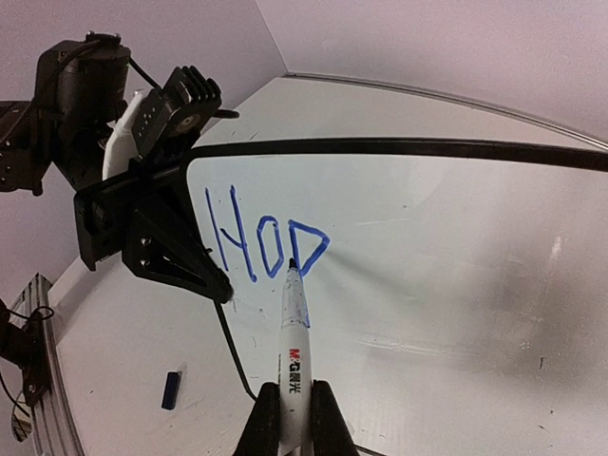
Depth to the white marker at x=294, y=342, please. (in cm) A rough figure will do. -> 10 cm
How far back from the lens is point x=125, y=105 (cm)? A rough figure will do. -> 22 cm
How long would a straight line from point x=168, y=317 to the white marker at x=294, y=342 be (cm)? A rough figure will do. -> 33 cm
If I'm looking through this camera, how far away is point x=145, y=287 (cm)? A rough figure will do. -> 43 cm
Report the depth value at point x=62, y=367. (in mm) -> 394 mm
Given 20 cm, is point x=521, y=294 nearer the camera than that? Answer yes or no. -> yes
